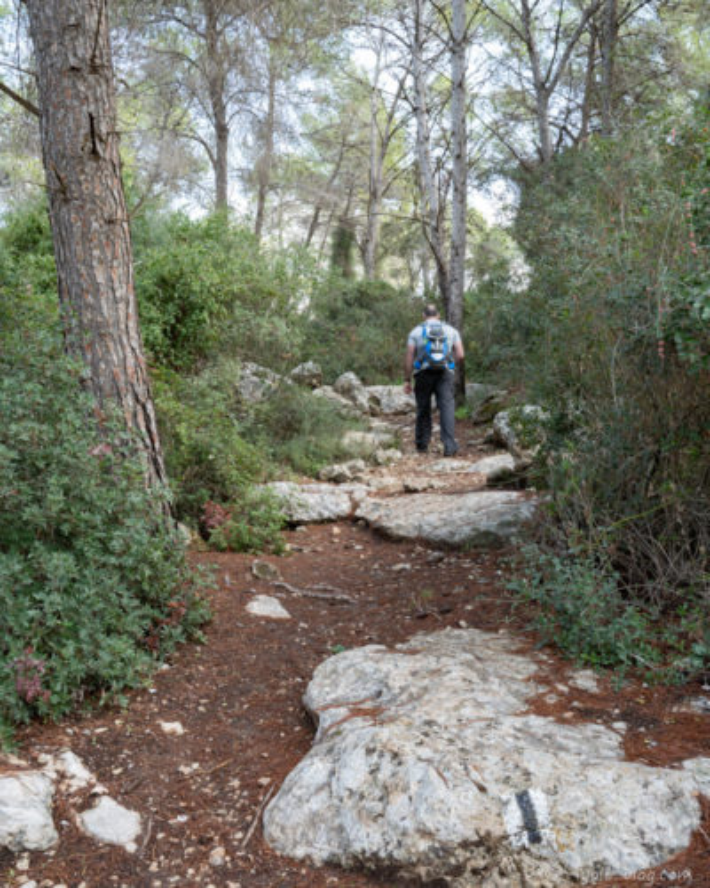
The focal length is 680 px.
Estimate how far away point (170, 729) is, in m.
3.043
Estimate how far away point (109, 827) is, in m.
2.421
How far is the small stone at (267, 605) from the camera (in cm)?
437.9
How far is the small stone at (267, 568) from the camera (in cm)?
496.1
